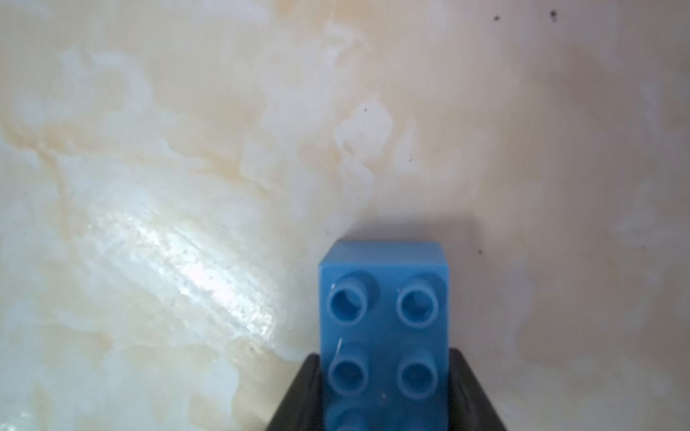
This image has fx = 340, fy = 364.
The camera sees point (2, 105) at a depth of 4.0 in.
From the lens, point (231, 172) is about 4.0 in away.
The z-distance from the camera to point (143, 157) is 4.0 in.
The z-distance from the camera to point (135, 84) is 3.9 in.
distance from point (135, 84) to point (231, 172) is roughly 1.3 in
